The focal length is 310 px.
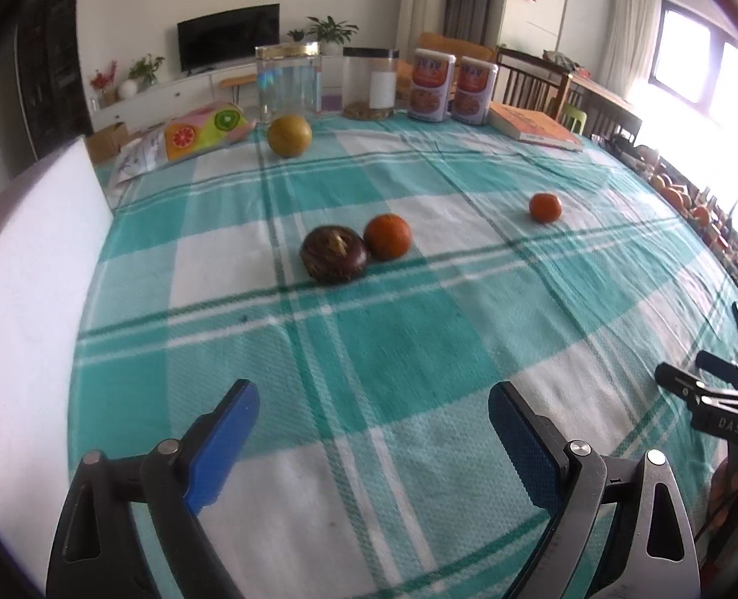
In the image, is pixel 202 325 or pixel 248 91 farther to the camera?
pixel 248 91

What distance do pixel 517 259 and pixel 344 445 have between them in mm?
182

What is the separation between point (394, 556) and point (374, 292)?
14.5cm

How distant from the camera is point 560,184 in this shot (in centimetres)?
32.6

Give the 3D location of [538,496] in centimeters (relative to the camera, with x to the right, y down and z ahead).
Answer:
(4.9, 5.7, 6.4)

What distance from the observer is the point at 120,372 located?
13.3 centimetres

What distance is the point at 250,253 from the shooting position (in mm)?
201

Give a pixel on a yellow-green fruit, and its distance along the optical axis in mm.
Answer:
(289, 135), 275 mm

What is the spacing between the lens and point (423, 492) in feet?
0.374

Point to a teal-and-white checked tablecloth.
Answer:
(375, 343)

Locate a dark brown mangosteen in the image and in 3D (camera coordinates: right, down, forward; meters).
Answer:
(334, 254), at (-0.020, -0.026, 0.177)

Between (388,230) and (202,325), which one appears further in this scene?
(388,230)

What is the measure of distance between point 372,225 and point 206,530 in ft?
0.645

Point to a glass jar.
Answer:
(289, 83)

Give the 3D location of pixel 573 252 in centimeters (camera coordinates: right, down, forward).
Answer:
(18.7, -4.3, 23.3)

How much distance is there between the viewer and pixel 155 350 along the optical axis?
0.479ft

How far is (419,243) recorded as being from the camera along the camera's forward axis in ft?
0.714

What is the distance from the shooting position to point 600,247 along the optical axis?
0.246 metres

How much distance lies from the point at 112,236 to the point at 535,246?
15.07 inches

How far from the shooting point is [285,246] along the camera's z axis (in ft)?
0.680

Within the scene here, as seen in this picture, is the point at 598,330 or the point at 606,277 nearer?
the point at 598,330
